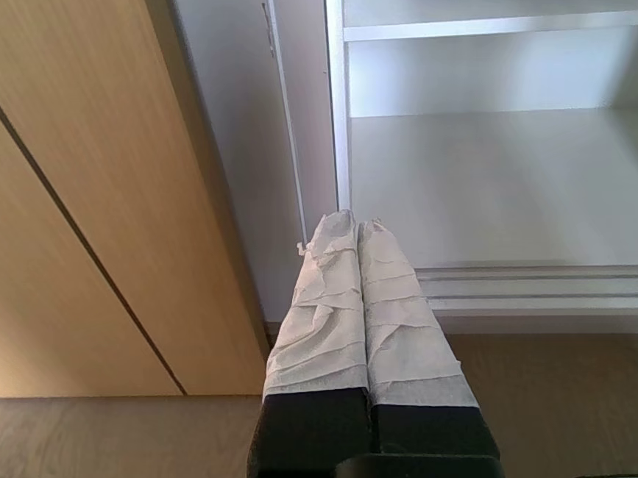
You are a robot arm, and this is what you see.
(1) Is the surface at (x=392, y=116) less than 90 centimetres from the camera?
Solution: No.
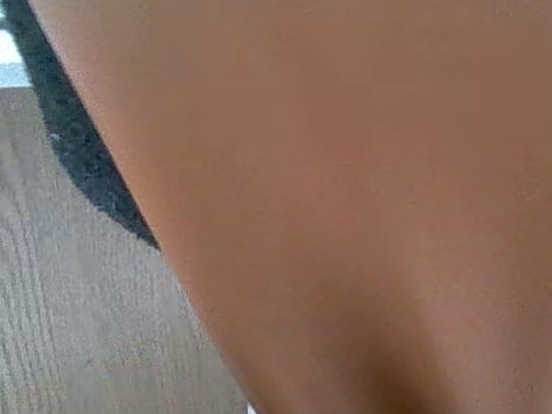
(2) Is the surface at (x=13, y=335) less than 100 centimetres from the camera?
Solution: Yes.
